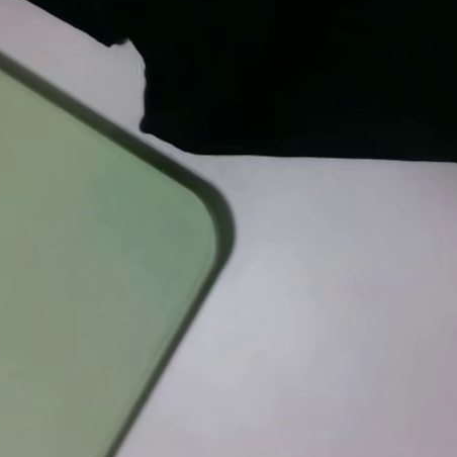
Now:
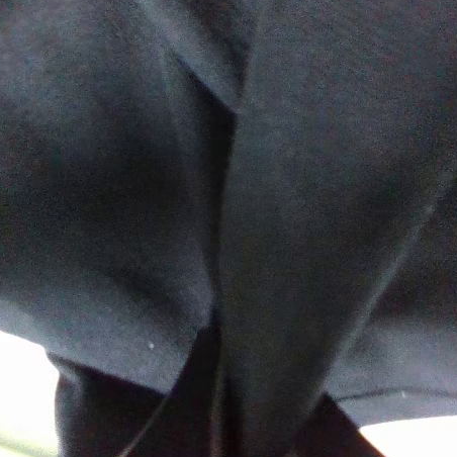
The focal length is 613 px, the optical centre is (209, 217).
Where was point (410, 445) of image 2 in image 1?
[342, 193]
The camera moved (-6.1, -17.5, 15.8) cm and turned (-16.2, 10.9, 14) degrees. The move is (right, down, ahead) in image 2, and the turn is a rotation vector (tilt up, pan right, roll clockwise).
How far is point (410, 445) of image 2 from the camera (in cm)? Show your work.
Same point in image 1: (342, 193)
Lens distortion: small
With the camera's turn undone = (342, 193) rotated by (16.2, -10.9, -14) degrees = (196, -3)
Parallax in y = -3 - 445 = -448 px
Pixels from centre = -3 - 217 = -220 px
Depth = (focal length * move down - pixels from centre * move ahead) / parallax = (613 * (-17.5) - (-220) * 15.8) / (-448) = (-10727.5 - (-3476)) / (-448) = -7251.5 / (-448) = 16.2 cm
